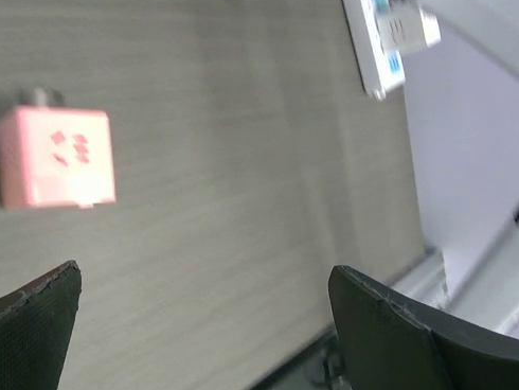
<question>Relative to the gripper in the camera image, which side does the pink cube seen at (54, 152) leave unoccupied, left or right?
A) right
B) left</question>
<answer>A</answer>
<question>Cropping away the half of the image with the pink cube seen at (54, 152), which half would be kept, right or left?
A) left
B) right</question>
<answer>B</answer>
